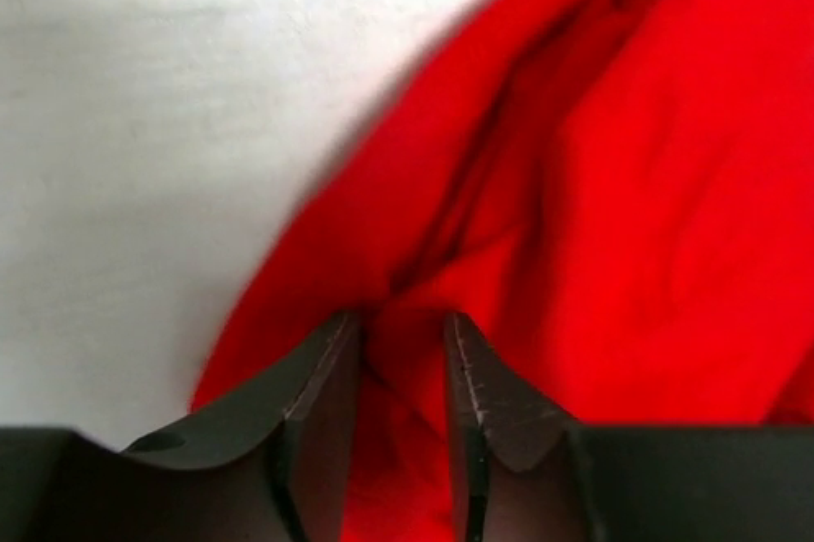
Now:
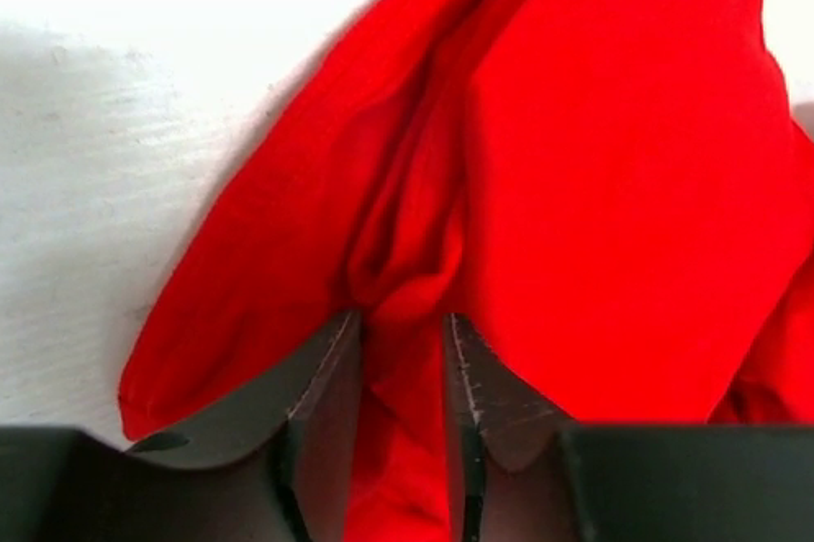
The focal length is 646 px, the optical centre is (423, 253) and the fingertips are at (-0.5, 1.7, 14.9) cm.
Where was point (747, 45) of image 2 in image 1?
out of view
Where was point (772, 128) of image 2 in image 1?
out of view
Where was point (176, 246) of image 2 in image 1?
[266, 244]
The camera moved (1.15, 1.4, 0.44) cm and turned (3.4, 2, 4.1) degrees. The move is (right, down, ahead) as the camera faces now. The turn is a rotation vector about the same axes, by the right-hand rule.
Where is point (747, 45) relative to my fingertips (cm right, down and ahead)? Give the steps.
Match in image 1: out of view, so can't triangulate
Estimated depth: about 18.2 cm
Right of the camera: about 9.2 cm
Down from the camera: about -6.0 cm
From the fingertips = (right, down, depth) - fingertips = (9.2, -6.0, 18.2) - (-0.5, 1.7, 14.9) = (9.7, -7.7, 3.3) cm
Between the fingers? no
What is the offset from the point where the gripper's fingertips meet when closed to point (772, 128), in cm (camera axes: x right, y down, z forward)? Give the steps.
Match in image 1: out of view, so can't triangulate
Estimated depth: about 20.4 cm
Right of the camera = (x - centre x) * depth / focal length = (772 - 423) * 20.4 / 646 = 11.0 cm
Down from the camera = (y - centre y) * depth / focal length = (128 - 253) * 20.4 / 646 = -3.9 cm
From the fingertips = (right, down, depth) - fingertips = (11.0, -3.9, 20.4) - (-0.5, 1.7, 14.9) = (11.5, -5.6, 5.5) cm
Between the fingers? no
